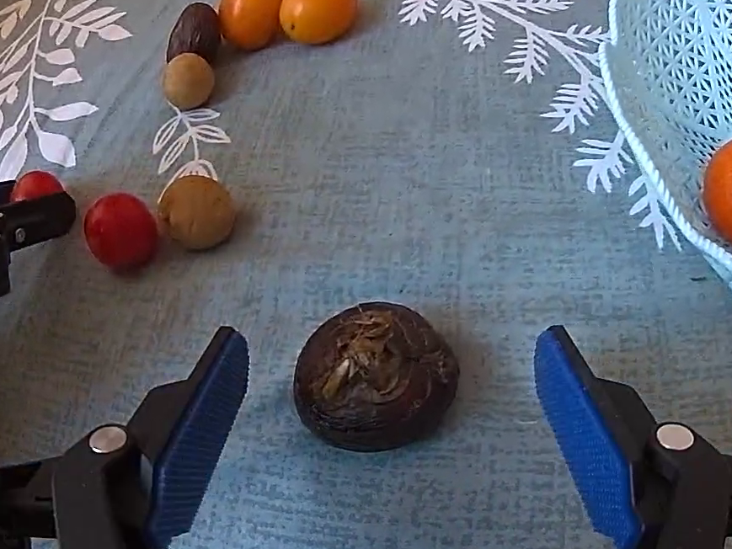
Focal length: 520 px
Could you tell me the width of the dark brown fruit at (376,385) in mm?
40

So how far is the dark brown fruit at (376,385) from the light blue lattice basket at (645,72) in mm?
148

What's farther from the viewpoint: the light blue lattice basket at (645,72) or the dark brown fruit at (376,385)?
light blue lattice basket

